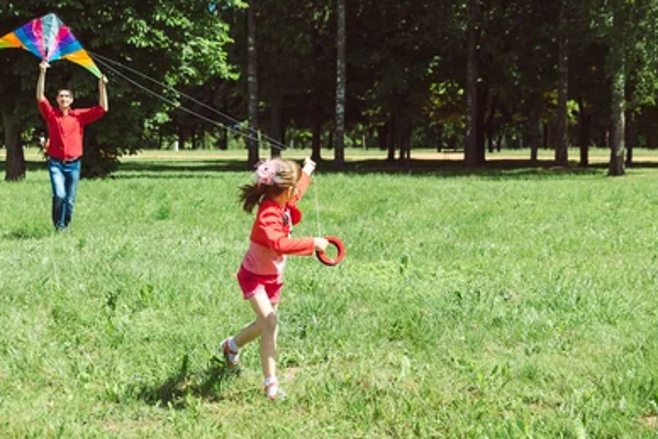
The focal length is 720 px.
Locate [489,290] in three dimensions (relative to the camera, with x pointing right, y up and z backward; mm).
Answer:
(1678, -743, -7695)

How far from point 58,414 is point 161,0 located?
2027cm

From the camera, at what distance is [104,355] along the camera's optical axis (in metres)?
5.69

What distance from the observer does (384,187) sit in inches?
760

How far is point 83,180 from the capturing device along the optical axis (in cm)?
2223

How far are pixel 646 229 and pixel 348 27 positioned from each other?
96.2ft

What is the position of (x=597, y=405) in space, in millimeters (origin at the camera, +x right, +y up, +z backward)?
(1688, -1170, -4672)

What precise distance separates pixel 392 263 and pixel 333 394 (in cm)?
428

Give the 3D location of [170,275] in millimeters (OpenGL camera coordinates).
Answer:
(-1746, -613, -7927)

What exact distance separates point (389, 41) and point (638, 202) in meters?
23.8

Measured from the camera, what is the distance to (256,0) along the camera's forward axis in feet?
108

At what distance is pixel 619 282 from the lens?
815 cm

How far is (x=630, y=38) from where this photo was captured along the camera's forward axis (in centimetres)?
2635

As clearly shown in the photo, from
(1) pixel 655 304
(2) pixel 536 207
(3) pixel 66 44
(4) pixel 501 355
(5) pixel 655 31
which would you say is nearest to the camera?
(4) pixel 501 355

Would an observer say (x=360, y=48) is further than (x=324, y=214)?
Yes

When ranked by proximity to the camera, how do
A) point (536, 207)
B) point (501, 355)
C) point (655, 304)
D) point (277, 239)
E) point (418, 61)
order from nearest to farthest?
1. point (277, 239)
2. point (501, 355)
3. point (655, 304)
4. point (536, 207)
5. point (418, 61)

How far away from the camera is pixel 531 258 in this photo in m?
9.60

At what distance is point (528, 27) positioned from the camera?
3602cm

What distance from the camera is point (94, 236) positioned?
418 inches

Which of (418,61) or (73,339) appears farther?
(418,61)

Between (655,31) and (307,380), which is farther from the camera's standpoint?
(655,31)

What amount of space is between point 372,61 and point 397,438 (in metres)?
34.6

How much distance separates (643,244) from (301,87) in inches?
1233
